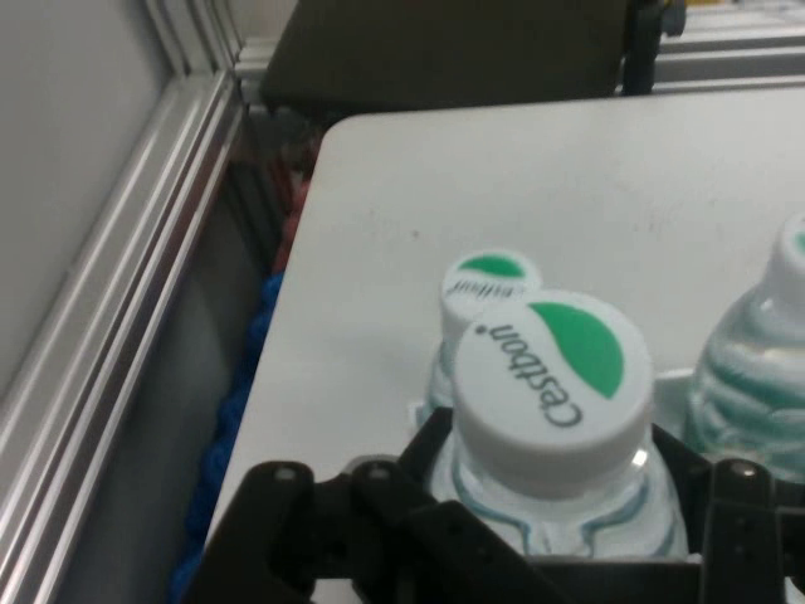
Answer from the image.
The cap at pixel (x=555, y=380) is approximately 3.4 cm in width.
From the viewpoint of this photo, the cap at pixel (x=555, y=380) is 13.7 cm away.
